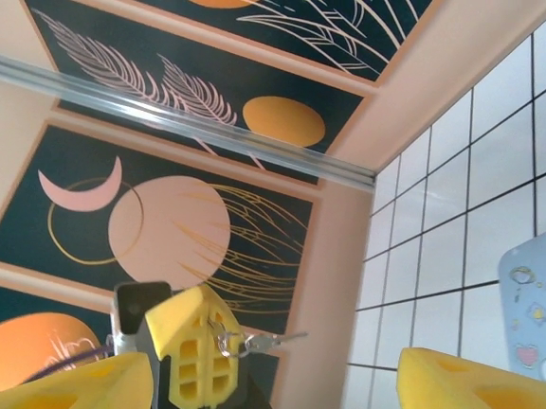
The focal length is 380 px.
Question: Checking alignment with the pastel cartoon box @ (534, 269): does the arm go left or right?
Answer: Right

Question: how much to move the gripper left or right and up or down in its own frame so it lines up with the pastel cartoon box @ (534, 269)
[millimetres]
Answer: Right 181 mm, down 64 mm

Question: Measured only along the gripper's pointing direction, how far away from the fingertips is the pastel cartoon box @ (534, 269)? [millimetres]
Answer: 148 mm

